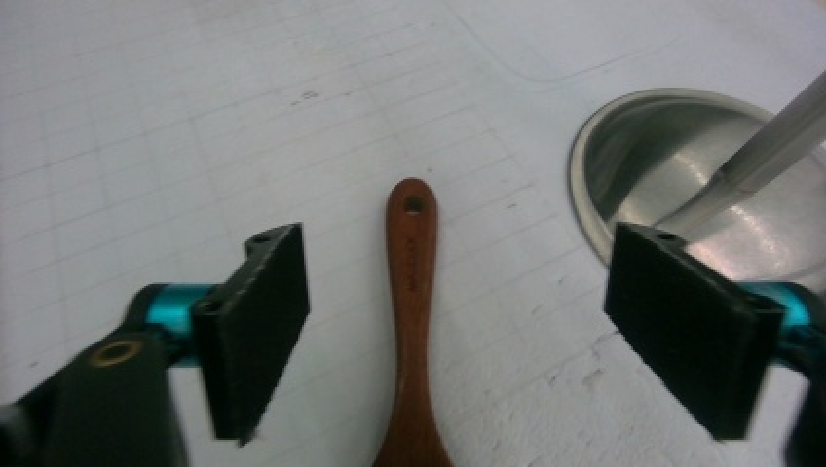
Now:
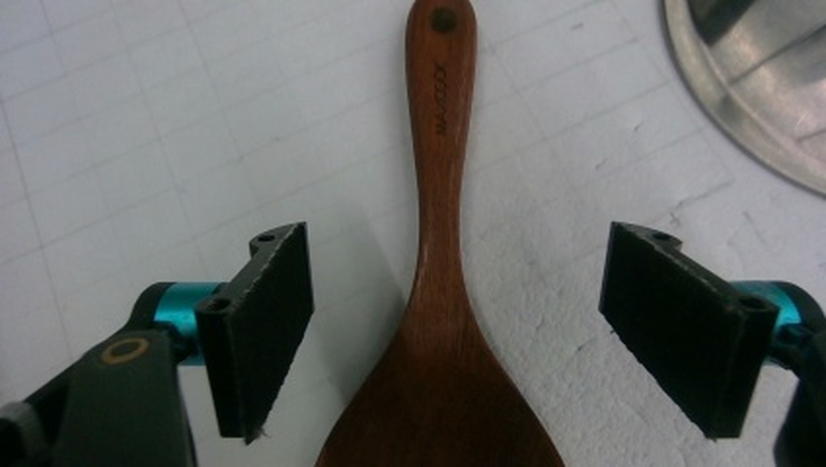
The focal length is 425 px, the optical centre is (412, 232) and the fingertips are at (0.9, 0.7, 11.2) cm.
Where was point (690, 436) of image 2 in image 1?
out of view
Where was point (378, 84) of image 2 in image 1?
[364, 248]
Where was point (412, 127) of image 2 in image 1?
[390, 282]
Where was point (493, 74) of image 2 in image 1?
[451, 241]
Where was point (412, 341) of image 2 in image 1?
[391, 460]
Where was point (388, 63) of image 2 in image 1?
[371, 233]
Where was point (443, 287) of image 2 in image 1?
[415, 412]
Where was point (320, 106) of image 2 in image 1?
[318, 265]
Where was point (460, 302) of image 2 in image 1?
[429, 426]
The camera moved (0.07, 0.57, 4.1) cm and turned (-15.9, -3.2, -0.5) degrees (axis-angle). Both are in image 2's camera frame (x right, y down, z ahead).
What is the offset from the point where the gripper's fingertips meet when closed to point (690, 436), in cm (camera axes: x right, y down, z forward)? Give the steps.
Match in image 1: out of view, so can't triangulate
Depth by eye ≈ 12.1 cm
Right of the camera = (x − centre x) × depth / focal length = (690 − 412) × 12.1 / 425 = 7.9 cm
Down from the camera = (y − centre y) × depth / focal length = (436 − 232) × 12.1 / 425 = 5.8 cm
From the fingertips = (right, down, depth) − fingertips = (7.9, 5.8, 12.1) − (0.9, 0.7, 11.2) = (7.0, 5.1, 0.9) cm
Between the fingers? no
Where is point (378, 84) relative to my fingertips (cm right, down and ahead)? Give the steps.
Match in image 1: (364, 248)
Lens distortion: small
With the camera's turn undone = (364, 248) rotated by (15.9, 3.2, 0.5) degrees = (387, 128)
Disparity in y = 128 − 84 = 44 px
Pixels from centre = 128 − 232 = -104 px
Depth = (focal length × move down − pixels from centre × move ahead) / disparity = (425 × 0.57 − (-104) × 4.1) / 44 = (242.25 − (-426.4)) / 44 = 668.65 / 44 = 15.2 cm
Right of the camera = (x − centre x) × depth / focal length = (378 − 412) × 15.2 / 425 = -1.2 cm
Down from the camera = (y − centre y) × depth / focal length = (84 − 232) × 15.2 / 425 = -5.3 cm
From the fingertips = (right, down, depth) − fingertips = (-1.2, -5.3, 15.2) − (0.9, 0.7, 11.2) = (-2.1, -6.0, 4.0) cm
Between the fingers? no
